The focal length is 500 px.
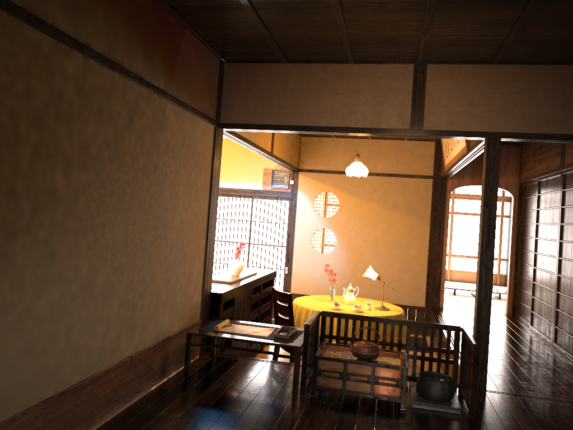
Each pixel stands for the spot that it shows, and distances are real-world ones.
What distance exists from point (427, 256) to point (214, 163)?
4.59m

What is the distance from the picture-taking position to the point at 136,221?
311 centimetres

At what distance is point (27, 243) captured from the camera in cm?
219

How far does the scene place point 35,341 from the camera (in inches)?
89.7

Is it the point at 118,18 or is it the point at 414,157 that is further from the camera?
the point at 414,157

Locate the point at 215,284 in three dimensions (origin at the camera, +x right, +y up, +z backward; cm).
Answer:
(-71, -84, -499)

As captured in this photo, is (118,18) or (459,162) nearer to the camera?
(118,18)

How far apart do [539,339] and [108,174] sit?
5.45 meters

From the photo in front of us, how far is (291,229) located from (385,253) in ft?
5.15

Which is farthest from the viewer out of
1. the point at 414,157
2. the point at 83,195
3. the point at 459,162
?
the point at 414,157

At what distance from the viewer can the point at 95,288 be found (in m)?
2.73

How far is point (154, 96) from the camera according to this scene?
3.23 m

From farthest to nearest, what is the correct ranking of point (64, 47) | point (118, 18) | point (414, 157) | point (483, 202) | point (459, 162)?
point (414, 157) > point (459, 162) > point (483, 202) > point (118, 18) > point (64, 47)

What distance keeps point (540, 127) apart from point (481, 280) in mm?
1282

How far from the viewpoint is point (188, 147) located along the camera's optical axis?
3.82 meters

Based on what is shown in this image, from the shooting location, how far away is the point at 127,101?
2.92 meters

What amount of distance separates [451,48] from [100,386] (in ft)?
10.8

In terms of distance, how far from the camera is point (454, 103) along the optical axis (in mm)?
4021

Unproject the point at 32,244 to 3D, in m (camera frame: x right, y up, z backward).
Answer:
(-1.14, -0.20, -2.22)

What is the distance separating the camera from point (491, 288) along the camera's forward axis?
3896mm

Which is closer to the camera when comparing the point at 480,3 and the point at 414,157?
the point at 480,3

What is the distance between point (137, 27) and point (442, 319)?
18.4 ft

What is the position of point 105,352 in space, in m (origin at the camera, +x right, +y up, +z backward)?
(-1.04, -0.87, -2.86)
